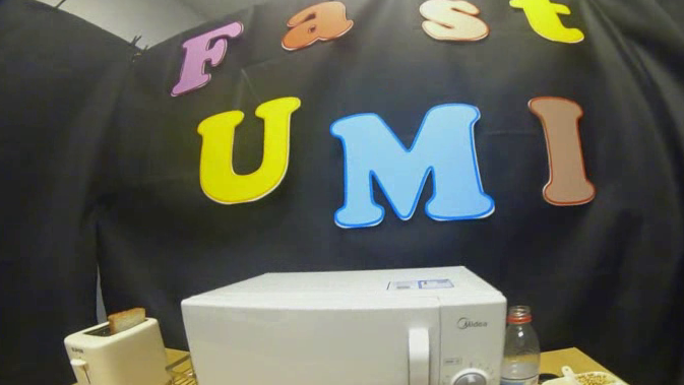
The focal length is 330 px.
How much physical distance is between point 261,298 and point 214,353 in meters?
0.100

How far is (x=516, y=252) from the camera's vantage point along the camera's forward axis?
0.618 metres

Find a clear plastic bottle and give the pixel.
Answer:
[518, 374]

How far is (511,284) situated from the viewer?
1.993ft

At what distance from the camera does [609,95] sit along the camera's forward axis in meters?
0.623

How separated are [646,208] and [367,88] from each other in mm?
747

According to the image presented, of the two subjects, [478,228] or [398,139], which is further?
[398,139]

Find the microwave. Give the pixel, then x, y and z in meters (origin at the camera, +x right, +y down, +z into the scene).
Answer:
(342, 350), at (-0.002, 0.184, 0.304)

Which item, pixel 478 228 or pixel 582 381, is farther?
pixel 478 228

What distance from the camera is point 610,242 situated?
0.567 meters

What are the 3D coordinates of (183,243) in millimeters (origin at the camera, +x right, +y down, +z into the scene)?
(-426, 135, 814)

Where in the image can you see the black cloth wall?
(16, 218)

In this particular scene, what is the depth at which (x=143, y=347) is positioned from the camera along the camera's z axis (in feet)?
1.551

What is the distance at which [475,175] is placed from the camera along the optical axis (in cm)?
66.1

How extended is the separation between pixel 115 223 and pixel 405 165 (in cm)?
87.9

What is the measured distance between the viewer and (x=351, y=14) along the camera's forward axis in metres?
0.867

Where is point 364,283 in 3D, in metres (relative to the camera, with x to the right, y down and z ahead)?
(0.030, 0.143, 0.440)

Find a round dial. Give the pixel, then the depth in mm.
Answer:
[470,383], 266 mm

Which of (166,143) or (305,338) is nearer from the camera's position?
(305,338)

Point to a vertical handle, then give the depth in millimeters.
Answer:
(419, 371), 273 millimeters

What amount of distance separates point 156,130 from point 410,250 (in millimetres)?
857

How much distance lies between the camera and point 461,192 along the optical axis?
0.662 metres

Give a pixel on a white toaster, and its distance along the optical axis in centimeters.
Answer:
[116, 363], 39.1 centimeters
